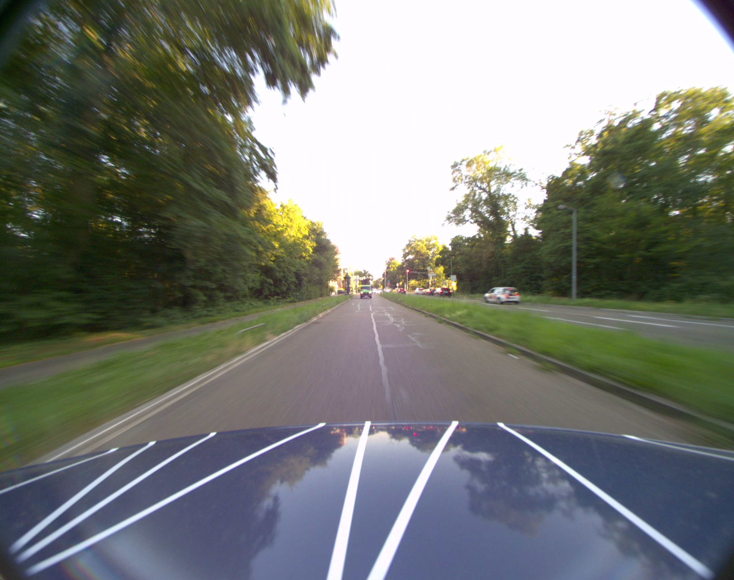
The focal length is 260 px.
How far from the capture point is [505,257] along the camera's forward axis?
36994 mm

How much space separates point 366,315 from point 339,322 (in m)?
3.52

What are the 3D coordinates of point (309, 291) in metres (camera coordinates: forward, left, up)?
(35.92, 8.16, 0.17)

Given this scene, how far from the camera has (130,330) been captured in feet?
32.1

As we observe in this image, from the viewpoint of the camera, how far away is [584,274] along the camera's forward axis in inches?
936

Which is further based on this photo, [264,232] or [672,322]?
[264,232]

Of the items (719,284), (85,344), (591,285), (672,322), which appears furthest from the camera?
(591,285)

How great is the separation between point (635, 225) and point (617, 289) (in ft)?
17.8

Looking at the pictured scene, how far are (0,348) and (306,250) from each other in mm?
24658

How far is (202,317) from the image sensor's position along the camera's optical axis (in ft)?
45.3

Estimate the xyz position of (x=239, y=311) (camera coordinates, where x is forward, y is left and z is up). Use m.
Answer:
(17.79, 8.93, -1.28)

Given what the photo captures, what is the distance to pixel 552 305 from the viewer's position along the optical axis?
19830 millimetres

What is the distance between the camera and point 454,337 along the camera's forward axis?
8.54 metres

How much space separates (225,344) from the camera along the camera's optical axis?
23.8ft

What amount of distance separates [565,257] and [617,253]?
3.15 meters

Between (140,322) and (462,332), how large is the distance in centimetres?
1244

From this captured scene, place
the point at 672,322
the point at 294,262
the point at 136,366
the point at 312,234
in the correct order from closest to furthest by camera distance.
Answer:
the point at 136,366, the point at 672,322, the point at 294,262, the point at 312,234

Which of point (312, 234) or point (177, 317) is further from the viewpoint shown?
point (312, 234)

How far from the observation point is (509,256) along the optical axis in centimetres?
3261

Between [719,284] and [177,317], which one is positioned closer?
[177,317]

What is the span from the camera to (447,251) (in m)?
58.8

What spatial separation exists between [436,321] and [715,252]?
18157 millimetres

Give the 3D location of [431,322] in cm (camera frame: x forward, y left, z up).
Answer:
(1219, -298, -141)
